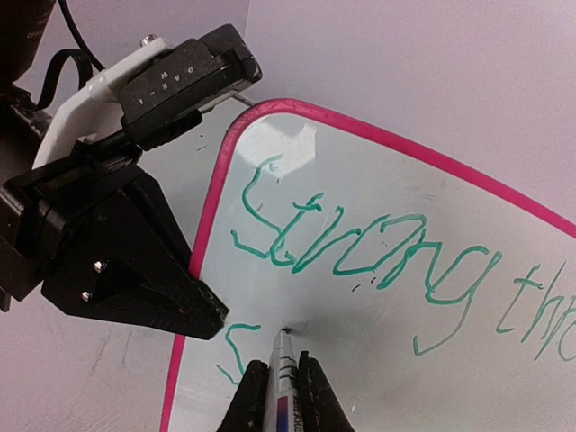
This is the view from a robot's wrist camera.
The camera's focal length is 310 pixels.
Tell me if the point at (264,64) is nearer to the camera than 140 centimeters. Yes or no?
Yes.
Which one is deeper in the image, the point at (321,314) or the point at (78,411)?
The point at (78,411).
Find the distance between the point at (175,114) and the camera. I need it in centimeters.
About 10 centimeters.
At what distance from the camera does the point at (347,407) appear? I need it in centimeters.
About 14 centimeters.
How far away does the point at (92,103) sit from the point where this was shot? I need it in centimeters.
About 10 centimeters.
